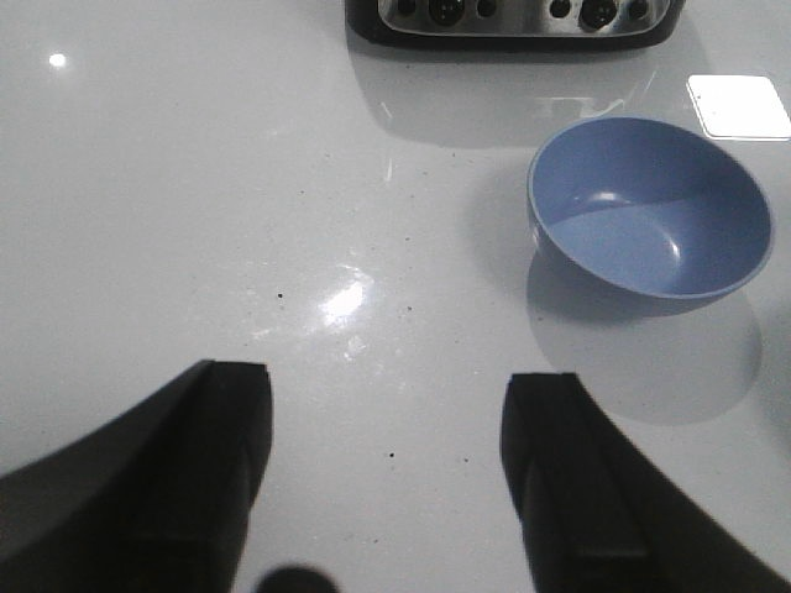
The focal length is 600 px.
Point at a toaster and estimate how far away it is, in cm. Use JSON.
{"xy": [517, 25], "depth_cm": 46.2}
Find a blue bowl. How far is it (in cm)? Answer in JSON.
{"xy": [638, 200], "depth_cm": 39.9}
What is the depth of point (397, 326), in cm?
35.4
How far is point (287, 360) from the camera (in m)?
0.341
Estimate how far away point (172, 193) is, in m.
0.407
